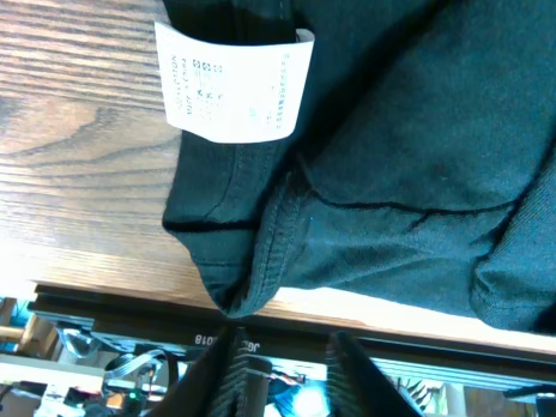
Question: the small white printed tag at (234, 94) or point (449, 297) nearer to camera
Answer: the small white printed tag at (234, 94)

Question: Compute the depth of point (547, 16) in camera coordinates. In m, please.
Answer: approx. 0.071 m

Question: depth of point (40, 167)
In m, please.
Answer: approx. 0.147 m

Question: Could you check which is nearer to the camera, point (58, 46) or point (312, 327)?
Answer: point (58, 46)

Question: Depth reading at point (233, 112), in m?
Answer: approx. 0.094 m

